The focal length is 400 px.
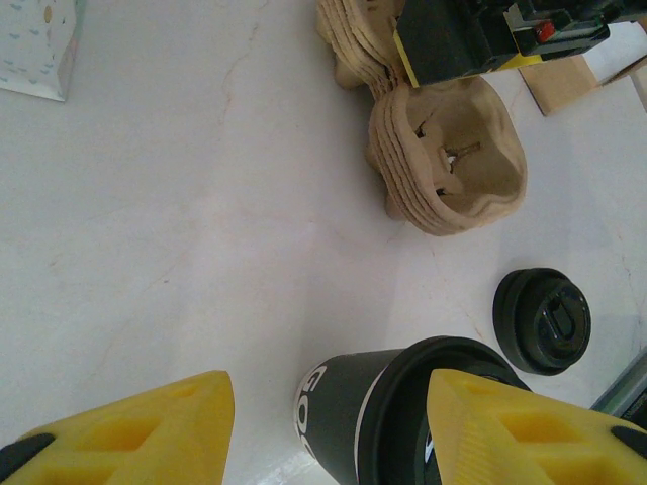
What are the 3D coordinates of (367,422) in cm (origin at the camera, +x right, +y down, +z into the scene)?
(1.6, 6.8, 14.8)

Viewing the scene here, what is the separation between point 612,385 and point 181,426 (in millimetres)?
449

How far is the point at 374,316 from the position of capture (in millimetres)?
278

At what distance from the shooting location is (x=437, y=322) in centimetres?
30.1

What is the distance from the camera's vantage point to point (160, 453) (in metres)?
0.059

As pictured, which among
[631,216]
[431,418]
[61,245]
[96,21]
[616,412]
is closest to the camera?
[431,418]

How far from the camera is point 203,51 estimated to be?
0.260m

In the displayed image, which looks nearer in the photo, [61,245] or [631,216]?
[61,245]

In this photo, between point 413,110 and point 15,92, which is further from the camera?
point 413,110

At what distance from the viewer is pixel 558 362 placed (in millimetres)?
314

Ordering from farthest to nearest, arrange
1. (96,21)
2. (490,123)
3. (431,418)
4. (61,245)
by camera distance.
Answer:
(490,123), (96,21), (61,245), (431,418)

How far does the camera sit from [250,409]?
9.01 inches

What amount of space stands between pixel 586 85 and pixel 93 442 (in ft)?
1.520

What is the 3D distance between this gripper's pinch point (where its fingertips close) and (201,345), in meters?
0.151

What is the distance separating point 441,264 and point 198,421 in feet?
0.884

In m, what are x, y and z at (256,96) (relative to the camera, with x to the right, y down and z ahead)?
(-0.046, -0.099, 0.270)

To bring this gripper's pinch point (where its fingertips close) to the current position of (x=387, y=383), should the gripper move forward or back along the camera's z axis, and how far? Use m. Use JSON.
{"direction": "forward", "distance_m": 0.058}

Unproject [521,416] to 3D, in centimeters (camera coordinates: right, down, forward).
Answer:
(3.5, 3.1, 7.1)

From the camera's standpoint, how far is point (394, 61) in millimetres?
244

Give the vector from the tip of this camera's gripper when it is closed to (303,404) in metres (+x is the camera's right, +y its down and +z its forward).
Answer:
(-0.013, 0.056, 0.128)

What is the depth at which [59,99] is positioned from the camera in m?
0.214

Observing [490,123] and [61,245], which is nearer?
[61,245]

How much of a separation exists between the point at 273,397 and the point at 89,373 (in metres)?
0.099

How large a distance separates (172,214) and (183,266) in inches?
1.22

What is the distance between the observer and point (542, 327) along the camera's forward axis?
310mm

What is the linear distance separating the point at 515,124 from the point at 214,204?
311 millimetres

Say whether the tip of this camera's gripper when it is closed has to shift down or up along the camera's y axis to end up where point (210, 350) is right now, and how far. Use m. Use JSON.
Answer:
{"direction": "down", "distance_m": 0.027}
